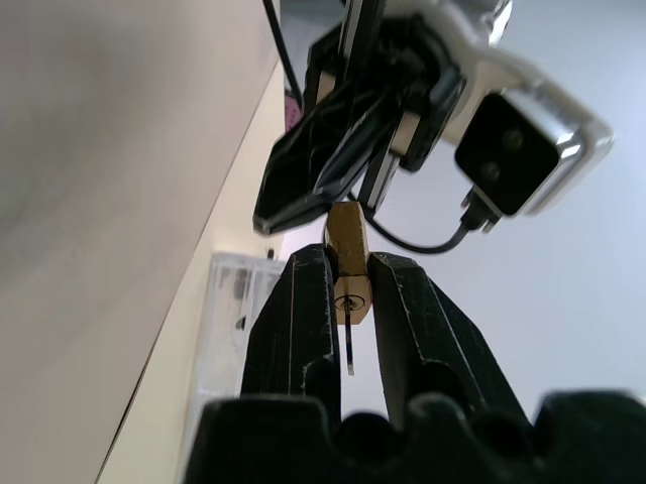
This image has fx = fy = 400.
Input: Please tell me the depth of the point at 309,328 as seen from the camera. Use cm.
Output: 6.7cm.
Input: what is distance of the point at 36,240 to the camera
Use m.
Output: 0.189m.
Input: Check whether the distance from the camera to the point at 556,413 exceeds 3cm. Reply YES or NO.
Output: YES.
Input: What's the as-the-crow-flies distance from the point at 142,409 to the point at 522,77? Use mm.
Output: 354mm.
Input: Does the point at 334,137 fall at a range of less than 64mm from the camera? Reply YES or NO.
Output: NO.
